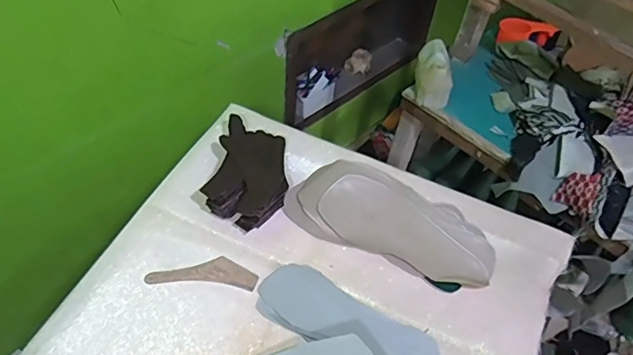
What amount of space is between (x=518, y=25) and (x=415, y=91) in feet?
1.093

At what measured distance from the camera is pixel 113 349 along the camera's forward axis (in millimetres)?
658

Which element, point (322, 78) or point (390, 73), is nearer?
point (322, 78)

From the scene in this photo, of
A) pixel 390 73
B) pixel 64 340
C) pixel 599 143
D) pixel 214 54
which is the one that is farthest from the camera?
pixel 390 73

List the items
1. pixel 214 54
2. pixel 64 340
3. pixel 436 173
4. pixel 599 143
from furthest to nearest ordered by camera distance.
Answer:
pixel 436 173
pixel 214 54
pixel 599 143
pixel 64 340

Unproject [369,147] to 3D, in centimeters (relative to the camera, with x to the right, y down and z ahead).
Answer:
(18.8, -10.6, 182.8)

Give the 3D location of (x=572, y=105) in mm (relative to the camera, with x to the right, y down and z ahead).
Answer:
(525, -148, 1062)

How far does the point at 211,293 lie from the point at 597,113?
0.872m

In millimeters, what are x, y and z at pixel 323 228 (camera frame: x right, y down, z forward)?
(10, 75, 769)

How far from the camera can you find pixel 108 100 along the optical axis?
1017mm

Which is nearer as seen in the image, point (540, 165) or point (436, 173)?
point (540, 165)

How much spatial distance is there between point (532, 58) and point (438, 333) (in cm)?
73.2

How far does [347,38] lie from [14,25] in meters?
1.010

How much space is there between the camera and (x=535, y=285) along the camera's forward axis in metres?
0.743

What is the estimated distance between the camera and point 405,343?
0.688m

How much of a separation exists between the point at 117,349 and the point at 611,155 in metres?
0.874

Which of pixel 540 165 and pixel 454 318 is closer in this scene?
pixel 454 318

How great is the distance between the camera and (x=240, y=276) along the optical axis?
0.729m

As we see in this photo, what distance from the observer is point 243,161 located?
2.559ft

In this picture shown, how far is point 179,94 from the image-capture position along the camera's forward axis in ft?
3.610

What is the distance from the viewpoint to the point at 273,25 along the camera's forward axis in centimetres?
118.7

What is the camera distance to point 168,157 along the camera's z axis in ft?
3.930

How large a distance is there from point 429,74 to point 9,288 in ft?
3.165
